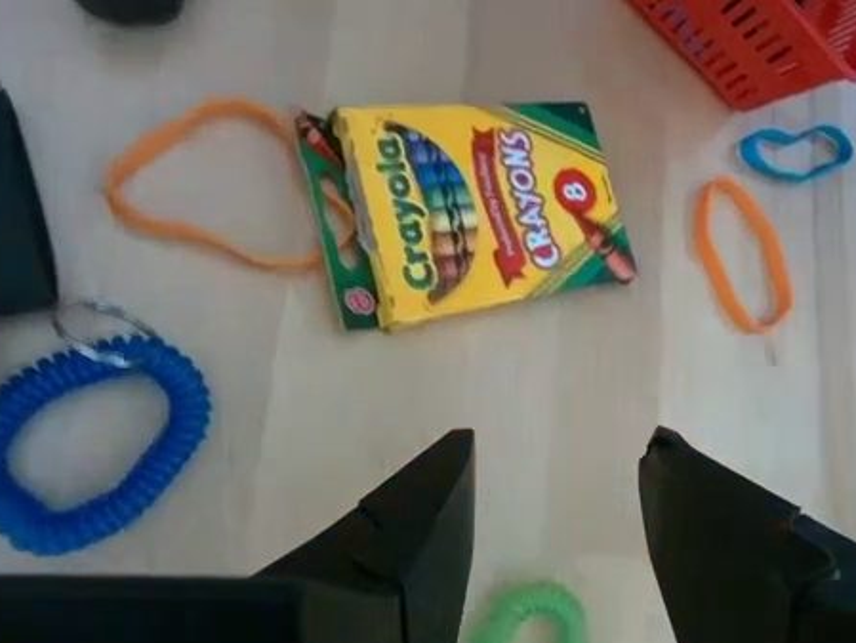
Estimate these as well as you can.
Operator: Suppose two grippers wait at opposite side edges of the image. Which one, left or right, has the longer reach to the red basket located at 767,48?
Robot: left
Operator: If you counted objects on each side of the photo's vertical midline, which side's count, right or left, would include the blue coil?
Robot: left
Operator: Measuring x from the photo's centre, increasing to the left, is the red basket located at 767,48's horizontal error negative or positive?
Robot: negative
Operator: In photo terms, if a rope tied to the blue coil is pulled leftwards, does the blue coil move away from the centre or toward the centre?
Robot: away from the centre
